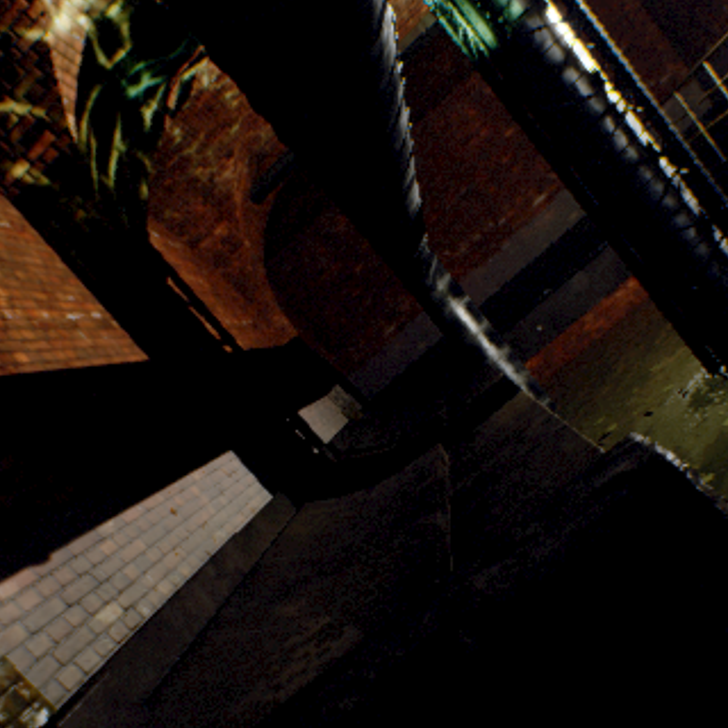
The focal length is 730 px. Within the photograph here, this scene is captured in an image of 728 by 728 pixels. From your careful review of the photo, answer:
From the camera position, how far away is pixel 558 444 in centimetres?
376

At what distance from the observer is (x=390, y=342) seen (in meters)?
16.8

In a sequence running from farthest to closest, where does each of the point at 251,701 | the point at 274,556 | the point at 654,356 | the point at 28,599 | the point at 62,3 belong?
the point at 654,356 > the point at 62,3 > the point at 274,556 > the point at 28,599 > the point at 251,701

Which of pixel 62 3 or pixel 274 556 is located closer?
pixel 274 556

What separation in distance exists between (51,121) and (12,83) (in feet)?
1.23

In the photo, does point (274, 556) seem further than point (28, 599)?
Yes

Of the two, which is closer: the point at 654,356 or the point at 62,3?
the point at 62,3

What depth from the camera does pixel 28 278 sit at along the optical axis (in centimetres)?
573

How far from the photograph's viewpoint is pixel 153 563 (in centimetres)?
412

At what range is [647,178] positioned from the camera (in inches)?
251

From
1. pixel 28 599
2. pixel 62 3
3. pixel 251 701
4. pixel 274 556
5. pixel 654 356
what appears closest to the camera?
pixel 251 701

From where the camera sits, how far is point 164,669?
3.30 metres

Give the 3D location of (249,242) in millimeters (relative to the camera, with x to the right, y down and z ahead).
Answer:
(-1780, -1792, 12063)

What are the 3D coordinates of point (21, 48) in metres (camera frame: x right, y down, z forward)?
(-2.53, -2.26, 6.03)

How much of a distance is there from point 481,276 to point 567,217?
86.5 inches

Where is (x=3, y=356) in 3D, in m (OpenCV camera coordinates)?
(-2.16, 0.00, 4.55)

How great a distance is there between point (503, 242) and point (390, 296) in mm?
2742

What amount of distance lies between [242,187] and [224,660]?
9.28 metres

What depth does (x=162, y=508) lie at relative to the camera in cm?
470

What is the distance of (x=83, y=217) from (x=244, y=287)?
16.8 ft

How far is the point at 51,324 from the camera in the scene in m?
5.45

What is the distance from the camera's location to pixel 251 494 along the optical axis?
613 centimetres

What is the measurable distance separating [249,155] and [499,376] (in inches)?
209
